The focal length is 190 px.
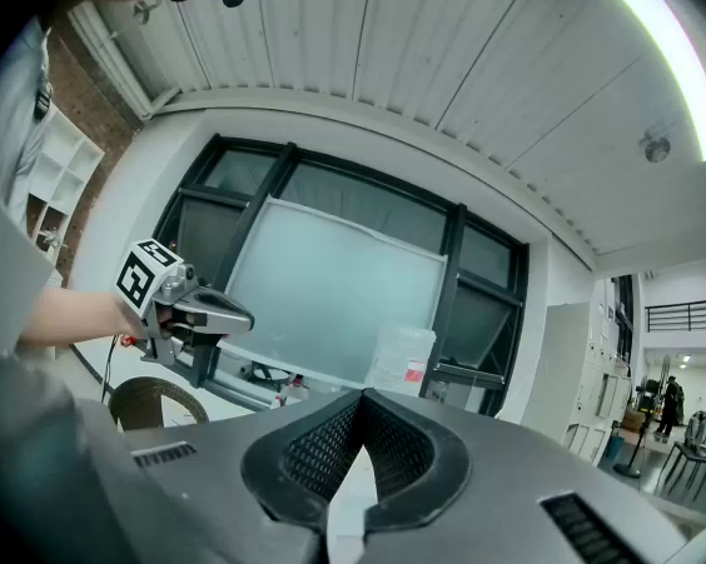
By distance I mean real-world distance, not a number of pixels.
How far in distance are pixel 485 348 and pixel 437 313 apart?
30.25 inches

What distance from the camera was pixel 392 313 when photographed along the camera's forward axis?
1403mm

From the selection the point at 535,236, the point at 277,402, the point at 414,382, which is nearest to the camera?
the point at 414,382

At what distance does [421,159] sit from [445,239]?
728mm

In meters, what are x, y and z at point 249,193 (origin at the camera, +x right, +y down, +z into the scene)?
(-0.920, -0.791, 1.522)

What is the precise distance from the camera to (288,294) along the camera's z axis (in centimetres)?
134.6

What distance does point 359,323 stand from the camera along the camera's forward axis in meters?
1.37

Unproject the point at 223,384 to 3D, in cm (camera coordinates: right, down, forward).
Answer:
(-105.5, 79.7, 125.0)

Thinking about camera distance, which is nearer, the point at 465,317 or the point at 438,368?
the point at 438,368

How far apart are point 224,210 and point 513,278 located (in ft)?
9.26

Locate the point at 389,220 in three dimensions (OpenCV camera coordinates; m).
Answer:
(0.314, -0.537, 1.593)

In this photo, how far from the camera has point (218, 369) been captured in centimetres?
130.2

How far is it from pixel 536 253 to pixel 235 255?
8.890ft

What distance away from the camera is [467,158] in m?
1.22

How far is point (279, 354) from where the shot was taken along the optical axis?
4.211ft

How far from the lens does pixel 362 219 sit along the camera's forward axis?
1569 millimetres

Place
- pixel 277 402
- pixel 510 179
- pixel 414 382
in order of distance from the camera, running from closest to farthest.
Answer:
1. pixel 414 382
2. pixel 277 402
3. pixel 510 179

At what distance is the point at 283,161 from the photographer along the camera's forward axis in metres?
1.41

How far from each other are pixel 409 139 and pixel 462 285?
4.099 feet

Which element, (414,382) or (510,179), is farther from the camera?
(510,179)

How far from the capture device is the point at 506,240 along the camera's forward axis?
1642 mm

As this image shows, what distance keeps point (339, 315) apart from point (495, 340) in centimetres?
156.2

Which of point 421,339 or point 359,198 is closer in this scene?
point 421,339
